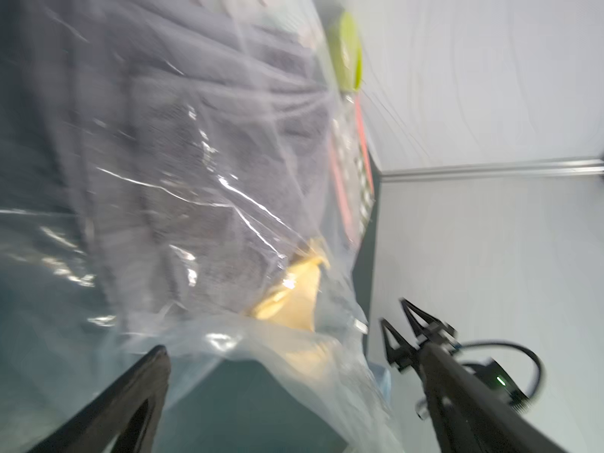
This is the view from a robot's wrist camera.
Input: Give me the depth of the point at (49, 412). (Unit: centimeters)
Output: From where the picture was taken, the point at (49, 412) is about 13.8 cm away.
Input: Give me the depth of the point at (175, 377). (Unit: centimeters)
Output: From where the picture was taken, the point at (175, 377) is about 20.5 cm away.
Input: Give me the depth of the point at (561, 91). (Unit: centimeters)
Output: From where the picture was taken, the point at (561, 91) is about 51.8 cm away.
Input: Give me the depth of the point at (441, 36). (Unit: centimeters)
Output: From where the picture was taken, the point at (441, 36) is about 43.9 cm away.
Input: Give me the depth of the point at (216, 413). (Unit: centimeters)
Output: From where the picture was taken, the point at (216, 413) is about 24.7 cm away.
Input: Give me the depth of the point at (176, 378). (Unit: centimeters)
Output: From where the picture was taken, the point at (176, 378) is about 20.6 cm away.
